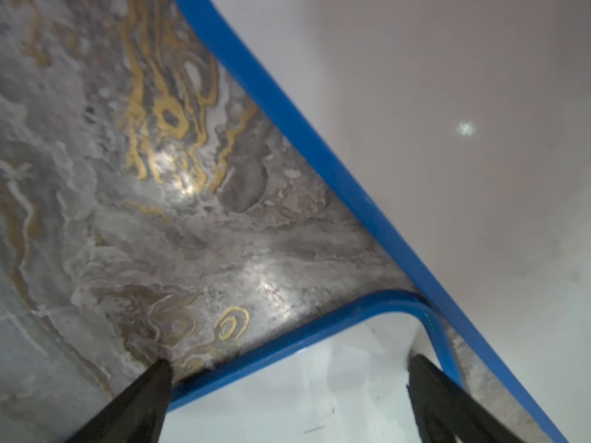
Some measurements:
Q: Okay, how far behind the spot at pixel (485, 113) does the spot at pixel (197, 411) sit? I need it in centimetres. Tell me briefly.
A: The spot at pixel (197, 411) is farther by 3.9 centimetres.
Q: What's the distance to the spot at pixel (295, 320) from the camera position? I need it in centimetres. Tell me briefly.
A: The camera is 8.6 centimetres from the spot at pixel (295, 320).
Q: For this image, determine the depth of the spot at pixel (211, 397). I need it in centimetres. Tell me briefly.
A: Roughly 9.7 centimetres from the viewpoint.
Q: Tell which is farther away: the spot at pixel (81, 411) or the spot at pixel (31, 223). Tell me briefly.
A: I think the spot at pixel (81, 411).
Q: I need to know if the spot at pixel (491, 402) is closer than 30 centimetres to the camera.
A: Yep.
